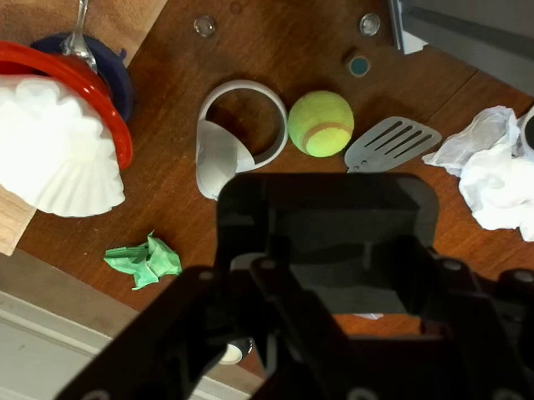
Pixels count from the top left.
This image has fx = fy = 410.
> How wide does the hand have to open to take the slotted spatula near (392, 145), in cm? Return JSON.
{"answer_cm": 9.0}
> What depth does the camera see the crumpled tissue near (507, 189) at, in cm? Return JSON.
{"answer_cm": 43.1}
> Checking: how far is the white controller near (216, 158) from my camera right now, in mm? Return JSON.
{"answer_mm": 360}
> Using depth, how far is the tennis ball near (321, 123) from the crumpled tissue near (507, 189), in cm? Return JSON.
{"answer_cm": 22.5}
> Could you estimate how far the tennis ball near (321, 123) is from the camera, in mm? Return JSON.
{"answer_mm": 362}
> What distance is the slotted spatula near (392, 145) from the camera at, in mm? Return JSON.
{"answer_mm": 420}
